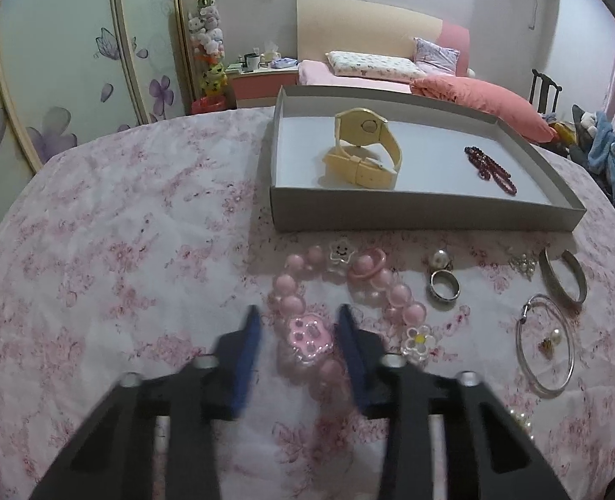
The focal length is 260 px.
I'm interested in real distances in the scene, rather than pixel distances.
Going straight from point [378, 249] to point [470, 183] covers 6 in.
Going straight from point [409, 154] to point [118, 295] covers 11 in.
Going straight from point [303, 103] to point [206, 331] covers 10 in.
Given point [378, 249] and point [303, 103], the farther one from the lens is point [303, 103].
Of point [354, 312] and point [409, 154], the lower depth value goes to point [354, 312].
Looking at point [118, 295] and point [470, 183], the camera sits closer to point [118, 295].
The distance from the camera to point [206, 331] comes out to 5 in.
